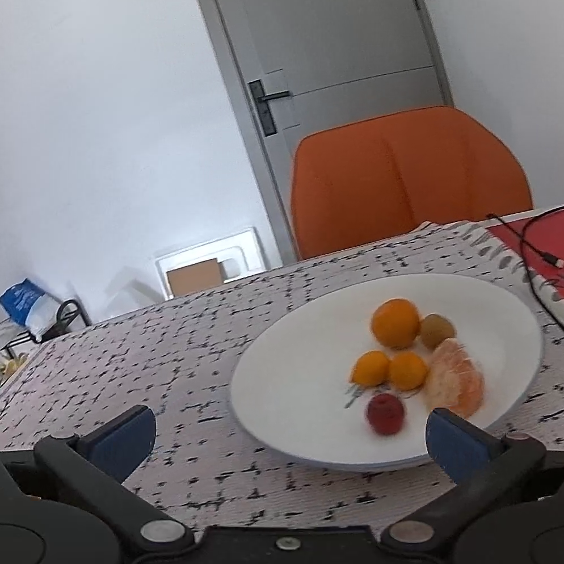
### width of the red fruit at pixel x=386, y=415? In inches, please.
About 0.9 inches, judging by the image.

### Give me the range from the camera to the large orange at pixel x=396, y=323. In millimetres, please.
It's roughly 299 millimetres from the lens.

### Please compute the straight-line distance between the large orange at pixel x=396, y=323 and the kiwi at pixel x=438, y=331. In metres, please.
Roughly 0.032 metres in a straight line.

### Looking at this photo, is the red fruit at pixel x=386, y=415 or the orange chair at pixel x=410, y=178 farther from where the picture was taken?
The more distant is the orange chair.

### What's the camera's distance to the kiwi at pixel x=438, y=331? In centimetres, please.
It's 28.5 centimetres away.

